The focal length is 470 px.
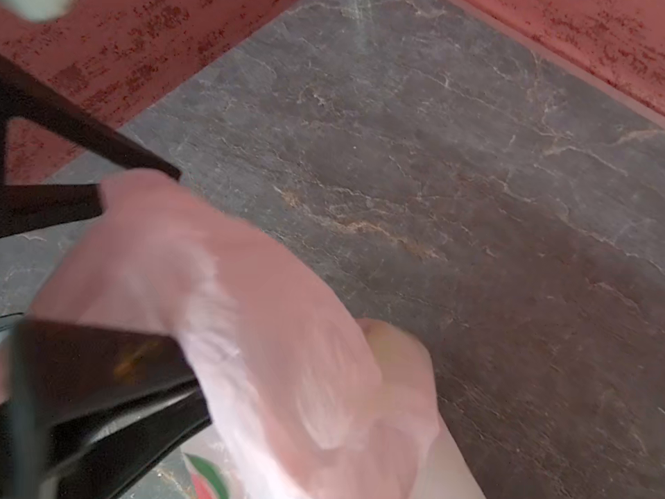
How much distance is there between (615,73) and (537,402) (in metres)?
0.338

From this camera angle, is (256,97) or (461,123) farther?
(256,97)

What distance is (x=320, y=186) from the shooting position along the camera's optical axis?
19.03 inches

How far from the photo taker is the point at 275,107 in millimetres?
554

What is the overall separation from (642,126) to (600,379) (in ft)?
0.807

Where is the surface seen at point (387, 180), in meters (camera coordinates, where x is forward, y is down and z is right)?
(0.471, -0.061, 0.057)

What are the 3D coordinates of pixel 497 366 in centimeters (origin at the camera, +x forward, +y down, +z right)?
(35.6, 8.8, 13.1)

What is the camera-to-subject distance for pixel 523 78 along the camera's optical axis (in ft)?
1.651

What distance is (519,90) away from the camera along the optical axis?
1.625 ft

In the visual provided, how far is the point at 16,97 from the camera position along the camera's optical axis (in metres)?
0.160

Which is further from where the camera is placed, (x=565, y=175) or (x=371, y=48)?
(x=371, y=48)

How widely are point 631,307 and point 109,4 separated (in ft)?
2.013

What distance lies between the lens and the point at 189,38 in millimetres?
654

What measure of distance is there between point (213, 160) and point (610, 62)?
427 millimetres

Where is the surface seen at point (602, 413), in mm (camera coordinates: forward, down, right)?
(323, 113, 200)

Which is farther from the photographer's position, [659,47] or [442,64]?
[442,64]

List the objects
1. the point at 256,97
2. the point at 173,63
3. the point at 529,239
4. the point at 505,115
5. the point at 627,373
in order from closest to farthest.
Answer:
the point at 627,373
the point at 529,239
the point at 505,115
the point at 256,97
the point at 173,63

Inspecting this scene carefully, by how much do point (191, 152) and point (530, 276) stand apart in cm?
37.9

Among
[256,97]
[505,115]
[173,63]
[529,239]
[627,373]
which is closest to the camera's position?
[627,373]

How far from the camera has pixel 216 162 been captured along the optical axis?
1.733 ft

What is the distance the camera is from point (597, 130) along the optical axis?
0.450m

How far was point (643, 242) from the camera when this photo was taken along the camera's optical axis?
384 mm

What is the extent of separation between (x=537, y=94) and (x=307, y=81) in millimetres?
253
